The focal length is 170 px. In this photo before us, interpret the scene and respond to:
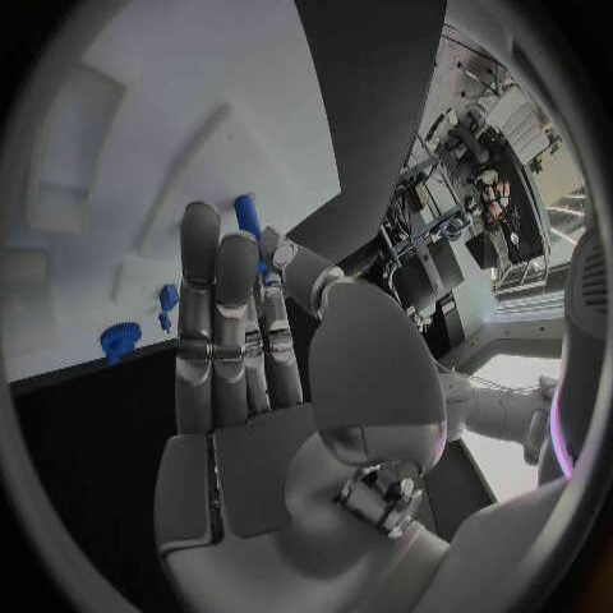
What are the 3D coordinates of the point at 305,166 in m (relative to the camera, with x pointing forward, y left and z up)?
(0.134, -0.004, 0.099)

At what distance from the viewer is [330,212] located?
0.243m

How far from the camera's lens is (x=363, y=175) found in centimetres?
19.4

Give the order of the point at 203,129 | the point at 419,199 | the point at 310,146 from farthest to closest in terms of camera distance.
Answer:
the point at 419,199 → the point at 310,146 → the point at 203,129

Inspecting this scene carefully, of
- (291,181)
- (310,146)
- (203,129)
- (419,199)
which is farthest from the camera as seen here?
(419,199)

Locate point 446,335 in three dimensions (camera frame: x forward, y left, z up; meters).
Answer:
(2.557, -2.740, -0.442)

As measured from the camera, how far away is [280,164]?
0.117 meters

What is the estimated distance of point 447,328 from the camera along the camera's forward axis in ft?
8.348

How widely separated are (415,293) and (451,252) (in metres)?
0.367

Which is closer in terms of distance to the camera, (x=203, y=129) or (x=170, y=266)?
(x=203, y=129)

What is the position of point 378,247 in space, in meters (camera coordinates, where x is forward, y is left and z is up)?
(1.286, -0.627, 0.384)

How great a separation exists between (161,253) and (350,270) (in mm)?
1317

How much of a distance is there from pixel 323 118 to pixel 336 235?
26.1 centimetres

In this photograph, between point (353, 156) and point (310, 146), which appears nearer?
point (310, 146)

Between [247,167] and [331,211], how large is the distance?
0.549 ft

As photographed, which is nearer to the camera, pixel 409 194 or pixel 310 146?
pixel 310 146

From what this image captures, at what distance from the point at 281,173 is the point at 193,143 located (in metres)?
0.075

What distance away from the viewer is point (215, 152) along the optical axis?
79mm

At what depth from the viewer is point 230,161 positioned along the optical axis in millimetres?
90

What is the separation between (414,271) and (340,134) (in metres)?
1.203

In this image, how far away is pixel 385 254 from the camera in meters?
1.295

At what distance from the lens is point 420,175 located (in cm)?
92.6

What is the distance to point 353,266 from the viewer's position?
1324 mm
